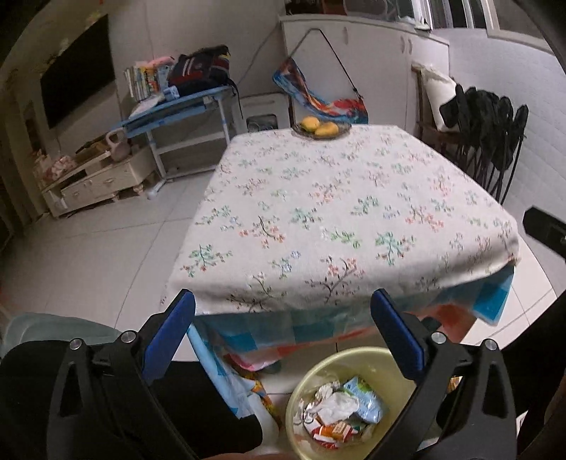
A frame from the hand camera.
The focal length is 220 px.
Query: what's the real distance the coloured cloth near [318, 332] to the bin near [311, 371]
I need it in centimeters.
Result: Roughly 6.4 cm in a straight line.
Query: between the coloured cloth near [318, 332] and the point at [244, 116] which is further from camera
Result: Farther: the point at [244, 116]
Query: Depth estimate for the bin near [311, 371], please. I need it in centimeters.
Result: Its depth is about 26.4 cm.
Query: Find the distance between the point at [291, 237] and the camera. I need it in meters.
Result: Maybe 0.234 m.
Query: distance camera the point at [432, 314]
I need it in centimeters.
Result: That's 33.9 cm.
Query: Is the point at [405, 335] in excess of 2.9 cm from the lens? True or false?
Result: True
